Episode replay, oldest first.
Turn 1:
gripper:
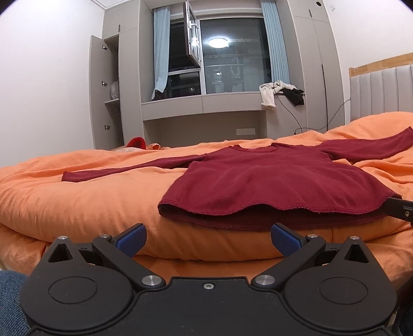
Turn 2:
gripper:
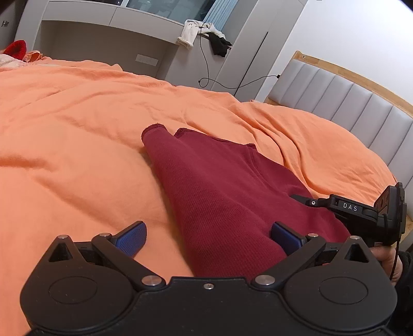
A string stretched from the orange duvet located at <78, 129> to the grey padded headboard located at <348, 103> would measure 129cm.
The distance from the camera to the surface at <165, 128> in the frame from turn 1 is 247cm.
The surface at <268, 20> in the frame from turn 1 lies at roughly 189cm from the camera.
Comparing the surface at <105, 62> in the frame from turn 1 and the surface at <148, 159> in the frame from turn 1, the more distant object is the surface at <105, 62> in the frame from turn 1.
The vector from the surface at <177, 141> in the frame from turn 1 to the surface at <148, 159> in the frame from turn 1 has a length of 192cm.
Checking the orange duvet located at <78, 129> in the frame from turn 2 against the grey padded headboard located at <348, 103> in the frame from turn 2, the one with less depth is the orange duvet.
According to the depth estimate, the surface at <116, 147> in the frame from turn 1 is 226cm from the camera.
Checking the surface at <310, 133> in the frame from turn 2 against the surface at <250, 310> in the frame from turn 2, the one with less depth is the surface at <250, 310> in the frame from turn 2.
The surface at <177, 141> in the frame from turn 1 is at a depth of 253cm.
